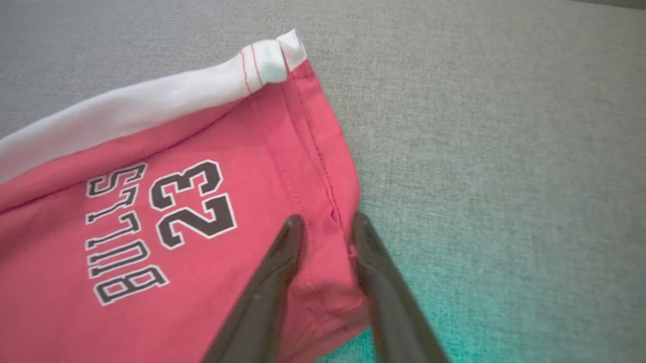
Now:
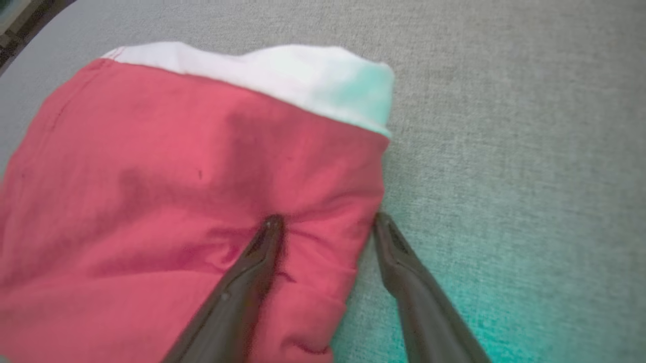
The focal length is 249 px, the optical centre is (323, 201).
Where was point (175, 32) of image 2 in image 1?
out of view
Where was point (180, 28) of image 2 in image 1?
out of view
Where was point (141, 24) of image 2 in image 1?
out of view
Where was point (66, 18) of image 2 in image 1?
out of view
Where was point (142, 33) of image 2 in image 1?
out of view
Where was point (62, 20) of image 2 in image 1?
out of view
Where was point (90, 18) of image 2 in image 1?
out of view
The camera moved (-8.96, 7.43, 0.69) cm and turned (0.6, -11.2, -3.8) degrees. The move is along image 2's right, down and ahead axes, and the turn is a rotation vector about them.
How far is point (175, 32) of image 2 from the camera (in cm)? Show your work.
Same point in image 1: out of view, so can't triangulate
Depth ≈ 18.9 cm
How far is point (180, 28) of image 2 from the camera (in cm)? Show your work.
Same point in image 1: out of view, so can't triangulate
Depth ≈ 18.9 cm
